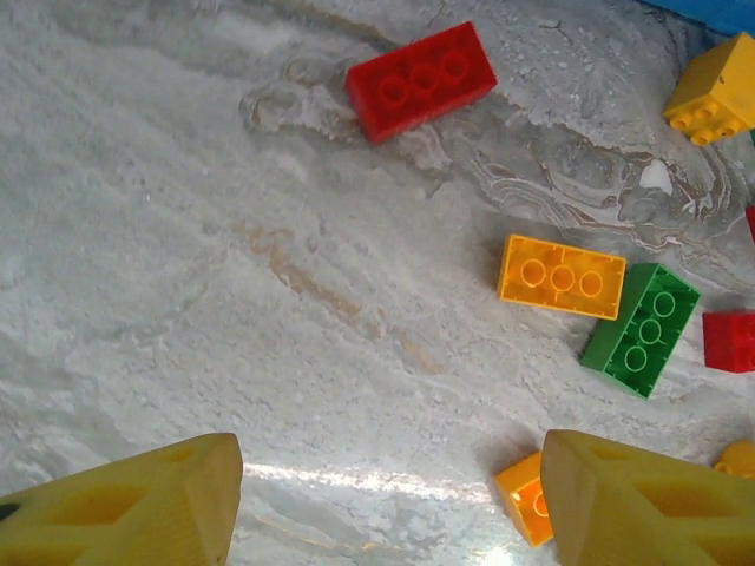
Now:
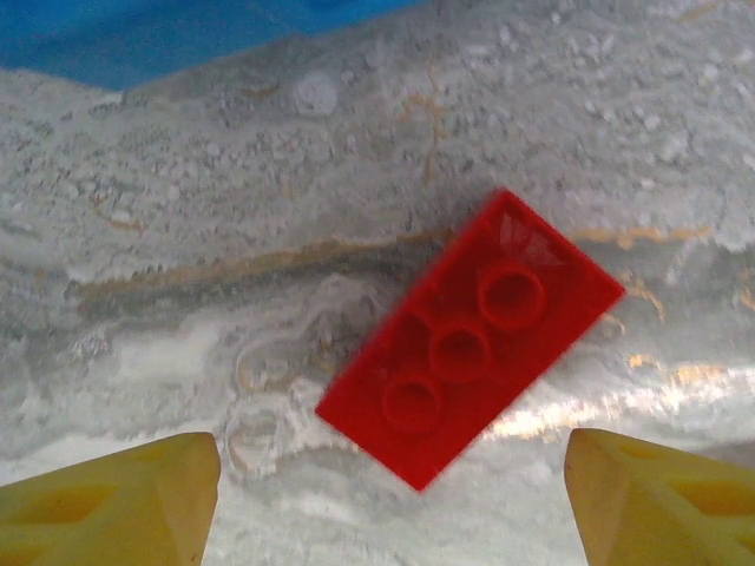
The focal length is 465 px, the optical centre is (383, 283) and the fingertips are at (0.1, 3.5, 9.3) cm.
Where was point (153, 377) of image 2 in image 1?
[234, 42]
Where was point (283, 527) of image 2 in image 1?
[259, 169]
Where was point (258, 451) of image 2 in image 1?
[273, 114]
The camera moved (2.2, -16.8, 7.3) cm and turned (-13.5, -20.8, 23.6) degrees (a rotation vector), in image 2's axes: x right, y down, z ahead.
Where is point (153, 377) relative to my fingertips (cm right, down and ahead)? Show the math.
In image 1: (234, 42)
Lens distortion: small
Corrected for the turn = (234, 42) rotated by (13.5, 20.8, -23.6) degrees = (285, -31)
Parallax in y = -31 - 377 = -408 px
Pixels from centre = -31 - 283 = -314 px
Depth = (focal length × move down - pixels from centre × move ahead) / parallax = (465 × (-16.8) - (-314) × 7.3) / (-408) = (-7812 - (-2292.2)) / (-408) = -5519.8 / (-408) = 13.5 cm
Right of the camera = (x - centre x) × depth / focal length = (153 - 383) × 13.5 / 465 = -6.7 cm
Down from the camera = (y - centre y) × depth / focal length = (377 - 283) × 13.5 / 465 = 2.7 cm
From the fingertips = (right, down, depth) - fingertips = (-6.7, 2.7, 13.5) - (0.1, 3.5, 9.3) = (-6.8, -0.8, 4.2) cm
Is that point where the fingertips would close? no
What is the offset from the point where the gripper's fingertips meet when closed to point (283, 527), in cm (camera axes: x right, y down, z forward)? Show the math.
In image 1: (259, 169)
Lens distortion: small
Corrected for the turn = (259, 169) rotated by (13.5, 20.8, -23.6) degrees = (365, 83)
Parallax in y = 83 - 527 = -444 px
Pixels from centre = 83 - 283 = -200 px
Depth = (focal length × move down - pixels from centre × move ahead) / parallax = (465 × (-16.8) - (-200) × 7.3) / (-444) = (-7812 - (-1460)) / (-444) = -6352 / (-444) = 14.3 cm
Right of the camera = (x - centre x) × depth / focal length = (283 - 383) × 14.3 / 465 = -3.1 cm
Down from the camera = (y - centre y) × depth / focal length = (527 - 283) × 14.3 / 465 = 7.5 cm
From the fingertips = (right, down, depth) - fingertips = (-3.1, 7.5, 14.3) - (0.1, 3.5, 9.3) = (-3.2, 4.0, 5.0) cm
Is that point where the fingertips would close? no
